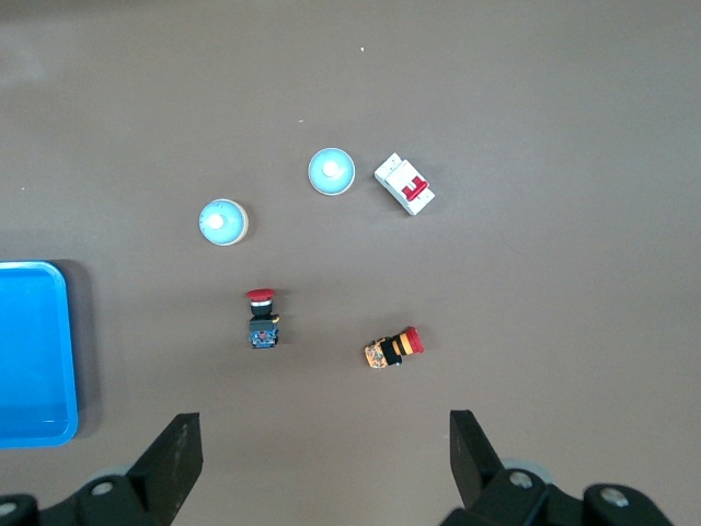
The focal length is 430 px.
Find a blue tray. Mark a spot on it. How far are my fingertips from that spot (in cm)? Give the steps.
Where the fingertips would meet: pixel (325, 419), depth ≈ 16.4 cm
Blue tray: pixel (37, 377), depth ≈ 61.2 cm
Ahead = object depth - fingertip depth = 61.2 - 16.4 = 44.8 cm
Right of the fingertips ≈ -44.9 cm
Down from the fingertips ≈ 10.5 cm
Straight-line distance = √(ahead² + right² + down²) = √(44.8² + (-44.9)² + 10.5²) = 64.3 cm
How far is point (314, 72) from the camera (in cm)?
57.7
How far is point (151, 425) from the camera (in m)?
0.62
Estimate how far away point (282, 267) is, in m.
0.60
